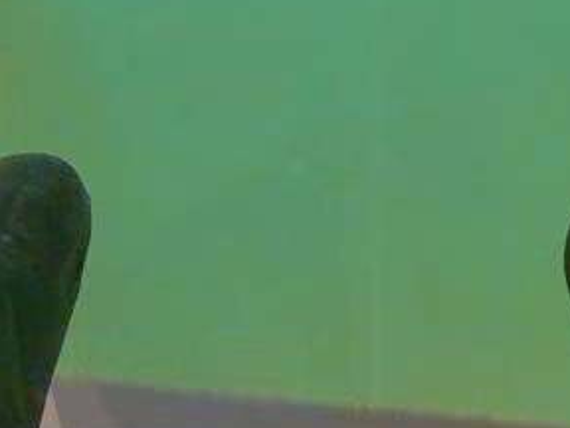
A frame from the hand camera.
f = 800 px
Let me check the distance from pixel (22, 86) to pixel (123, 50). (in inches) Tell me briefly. Around 1.7 in, point to point.
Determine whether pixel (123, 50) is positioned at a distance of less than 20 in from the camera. Yes.
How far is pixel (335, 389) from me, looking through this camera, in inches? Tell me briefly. 13.5 in or so.
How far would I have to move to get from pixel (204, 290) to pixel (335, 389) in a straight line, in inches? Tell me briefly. Straight line: 2.8 in.
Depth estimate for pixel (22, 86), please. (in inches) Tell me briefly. Roughly 11.5 in.
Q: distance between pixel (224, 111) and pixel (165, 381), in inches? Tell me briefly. 5.3 in or so.
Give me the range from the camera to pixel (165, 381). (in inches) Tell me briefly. Looks like 14.0 in.
